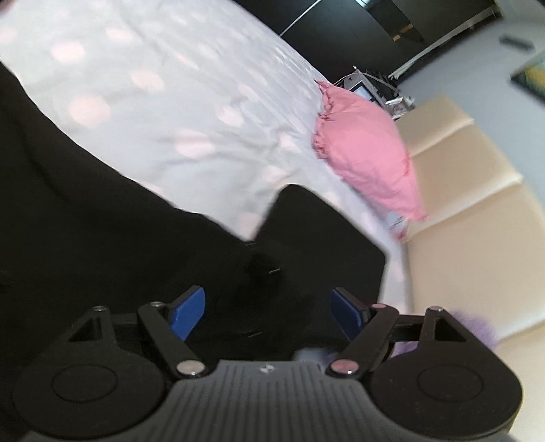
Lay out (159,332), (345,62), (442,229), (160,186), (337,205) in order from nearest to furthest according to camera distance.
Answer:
(159,332), (160,186), (337,205), (442,229), (345,62)

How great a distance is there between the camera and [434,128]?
1.073m

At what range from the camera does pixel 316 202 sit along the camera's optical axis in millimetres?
424

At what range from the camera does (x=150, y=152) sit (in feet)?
1.138

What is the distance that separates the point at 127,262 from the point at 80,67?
1.217 ft

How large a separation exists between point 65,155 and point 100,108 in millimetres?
129

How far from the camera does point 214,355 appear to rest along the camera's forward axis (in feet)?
0.792

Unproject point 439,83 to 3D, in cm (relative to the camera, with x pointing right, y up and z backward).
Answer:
(122.6, 101.8, -144.1)

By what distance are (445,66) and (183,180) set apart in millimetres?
2245

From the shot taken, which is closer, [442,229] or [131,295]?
[131,295]

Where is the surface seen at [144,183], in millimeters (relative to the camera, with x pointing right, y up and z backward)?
(-171, 51, -321)

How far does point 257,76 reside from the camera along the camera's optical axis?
0.712m

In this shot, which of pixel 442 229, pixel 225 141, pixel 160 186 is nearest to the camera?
pixel 160 186

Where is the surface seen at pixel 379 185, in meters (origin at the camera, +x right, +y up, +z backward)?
(0.323, 0.109, -0.745)

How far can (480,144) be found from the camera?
78.1cm

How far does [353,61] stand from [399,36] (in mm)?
501

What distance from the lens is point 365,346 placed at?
0.217 ft

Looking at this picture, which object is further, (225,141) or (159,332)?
(225,141)

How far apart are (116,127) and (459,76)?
6.645ft

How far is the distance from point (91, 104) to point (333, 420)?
44.8 centimetres

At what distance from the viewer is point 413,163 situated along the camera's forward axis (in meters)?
1.070

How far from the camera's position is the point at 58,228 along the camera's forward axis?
0.206m

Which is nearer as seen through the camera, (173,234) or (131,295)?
(131,295)
